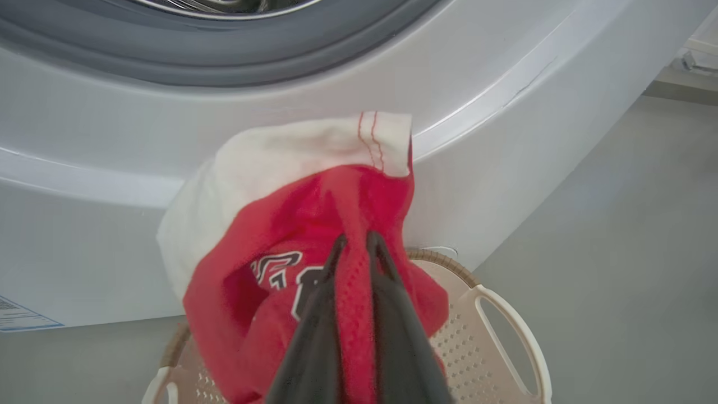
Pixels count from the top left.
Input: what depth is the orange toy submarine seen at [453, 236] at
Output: This image doesn't seem to have an orange toy submarine in it.
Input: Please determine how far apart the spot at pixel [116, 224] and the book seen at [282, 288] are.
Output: I can't spot any book.
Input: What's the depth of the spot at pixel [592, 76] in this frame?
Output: Roughly 0.170 m.
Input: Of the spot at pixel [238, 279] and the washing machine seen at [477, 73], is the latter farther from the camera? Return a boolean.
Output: True
